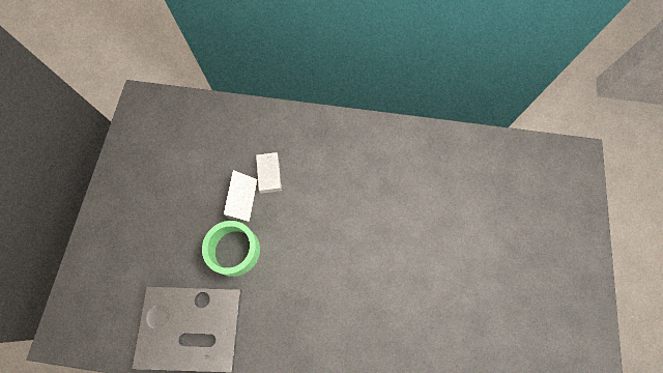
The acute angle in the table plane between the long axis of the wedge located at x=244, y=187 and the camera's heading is 6 degrees.
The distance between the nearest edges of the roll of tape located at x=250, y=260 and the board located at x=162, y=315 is 1.0 inches.
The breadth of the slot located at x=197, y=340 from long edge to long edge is 0.8 inches.
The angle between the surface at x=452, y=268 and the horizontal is 0 degrees.
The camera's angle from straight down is 18 degrees.
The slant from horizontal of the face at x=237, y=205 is 45 degrees.
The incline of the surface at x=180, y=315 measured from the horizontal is 0 degrees.
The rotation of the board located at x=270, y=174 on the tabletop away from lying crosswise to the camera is 82 degrees.
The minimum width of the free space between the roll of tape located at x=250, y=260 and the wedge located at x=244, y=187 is 0.5 inches.
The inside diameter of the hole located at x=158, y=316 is 1.6 inches.
